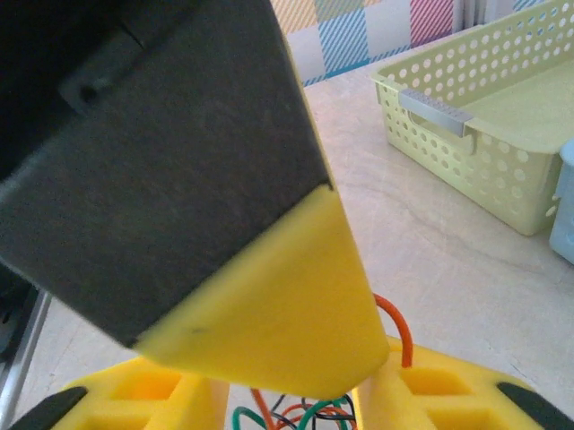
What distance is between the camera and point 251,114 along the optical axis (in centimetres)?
4.5

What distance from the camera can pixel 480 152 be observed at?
26.0 centimetres

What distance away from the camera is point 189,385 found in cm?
6.4

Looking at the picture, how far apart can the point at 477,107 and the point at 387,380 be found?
0.428m

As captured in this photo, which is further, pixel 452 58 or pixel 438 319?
pixel 452 58

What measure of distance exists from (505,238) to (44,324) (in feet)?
1.322

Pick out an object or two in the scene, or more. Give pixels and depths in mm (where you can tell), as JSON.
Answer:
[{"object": "yellow-green basket", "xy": [485, 134], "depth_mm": 242}, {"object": "orange wire", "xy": [402, 330]}]

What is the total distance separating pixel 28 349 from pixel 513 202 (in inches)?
16.21

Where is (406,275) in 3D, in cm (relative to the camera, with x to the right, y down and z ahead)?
(9.3, 4.5, 26.5)

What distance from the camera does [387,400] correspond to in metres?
0.061

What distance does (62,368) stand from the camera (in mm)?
280

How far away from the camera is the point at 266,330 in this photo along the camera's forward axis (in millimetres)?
47

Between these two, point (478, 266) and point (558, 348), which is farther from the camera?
point (478, 266)

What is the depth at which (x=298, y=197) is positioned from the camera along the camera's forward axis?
0.145 feet

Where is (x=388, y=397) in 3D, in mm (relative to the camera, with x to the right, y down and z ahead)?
(18, 32, 61)

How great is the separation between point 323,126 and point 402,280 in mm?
272

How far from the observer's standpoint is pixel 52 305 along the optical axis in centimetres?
34.1

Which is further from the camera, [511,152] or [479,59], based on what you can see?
[479,59]
